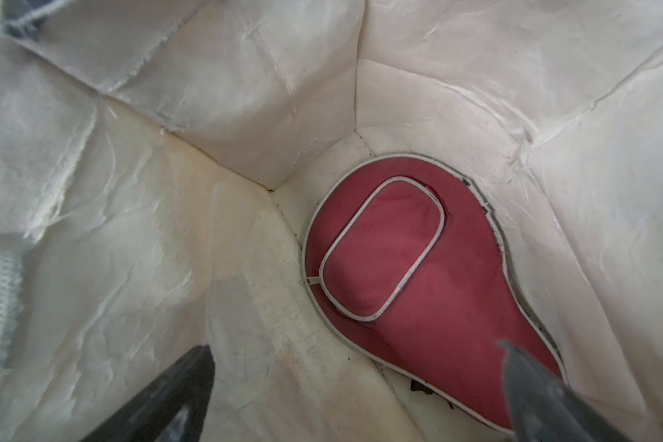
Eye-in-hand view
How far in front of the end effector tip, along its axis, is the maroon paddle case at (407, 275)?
About 169 millimetres, forward only.
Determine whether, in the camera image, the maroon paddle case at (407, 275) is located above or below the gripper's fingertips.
In the camera image, the maroon paddle case at (407, 275) is above the gripper's fingertips.
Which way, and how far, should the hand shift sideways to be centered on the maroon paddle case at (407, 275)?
Maybe 45 millimetres right.
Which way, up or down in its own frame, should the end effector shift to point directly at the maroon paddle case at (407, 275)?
Go down.
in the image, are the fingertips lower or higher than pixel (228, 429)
In the image, the fingertips appear higher than pixel (228, 429).
